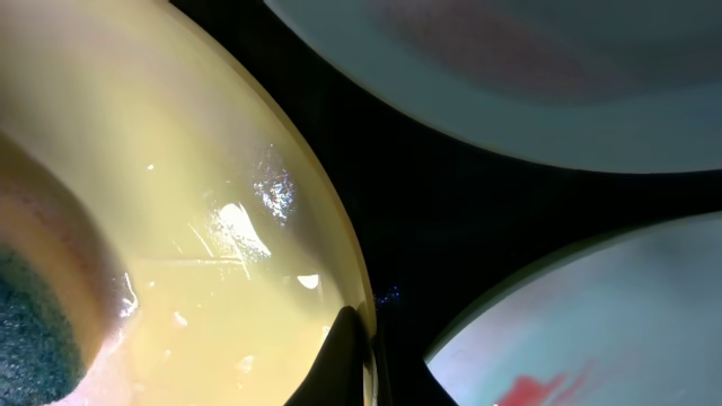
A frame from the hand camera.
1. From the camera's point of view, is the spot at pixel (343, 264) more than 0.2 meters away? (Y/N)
N
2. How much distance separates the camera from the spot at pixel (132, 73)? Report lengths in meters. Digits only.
0.073
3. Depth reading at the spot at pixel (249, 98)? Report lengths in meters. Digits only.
0.075
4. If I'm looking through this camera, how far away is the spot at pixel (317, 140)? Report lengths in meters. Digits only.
0.082
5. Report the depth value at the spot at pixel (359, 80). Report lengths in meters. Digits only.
0.069
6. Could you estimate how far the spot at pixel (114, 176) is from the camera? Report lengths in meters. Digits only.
0.082
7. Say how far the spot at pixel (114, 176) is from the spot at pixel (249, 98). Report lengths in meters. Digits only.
0.037
